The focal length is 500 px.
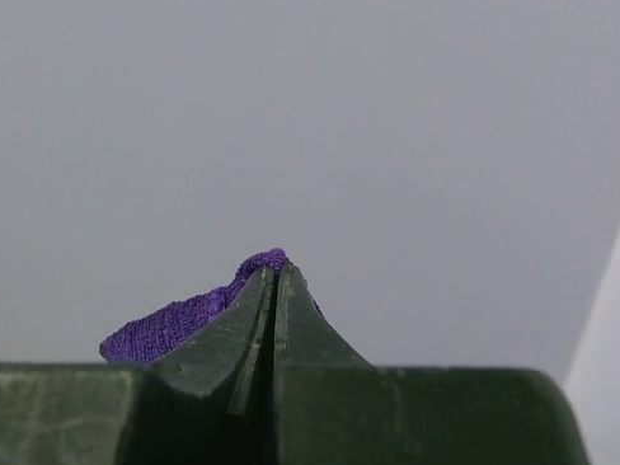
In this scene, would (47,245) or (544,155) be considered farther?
(544,155)

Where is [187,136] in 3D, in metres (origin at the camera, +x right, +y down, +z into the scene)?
(-0.090, -0.071, 0.364)

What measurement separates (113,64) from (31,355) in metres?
0.246

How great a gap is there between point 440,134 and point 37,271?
1.103ft

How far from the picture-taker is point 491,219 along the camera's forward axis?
454 millimetres

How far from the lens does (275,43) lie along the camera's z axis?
1.155 ft

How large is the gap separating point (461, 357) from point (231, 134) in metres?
0.324

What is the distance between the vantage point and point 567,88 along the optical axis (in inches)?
16.45

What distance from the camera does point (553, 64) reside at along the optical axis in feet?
1.334

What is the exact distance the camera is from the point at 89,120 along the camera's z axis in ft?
1.126

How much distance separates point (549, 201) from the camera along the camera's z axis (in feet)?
1.507

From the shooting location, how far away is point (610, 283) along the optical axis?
49.6 centimetres

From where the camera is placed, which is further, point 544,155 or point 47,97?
point 544,155

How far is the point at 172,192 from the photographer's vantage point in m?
0.378

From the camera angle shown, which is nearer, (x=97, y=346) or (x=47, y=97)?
(x=47, y=97)

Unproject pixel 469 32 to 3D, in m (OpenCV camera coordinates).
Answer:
(0.122, -0.154, 0.381)

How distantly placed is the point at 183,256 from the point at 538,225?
0.321 metres
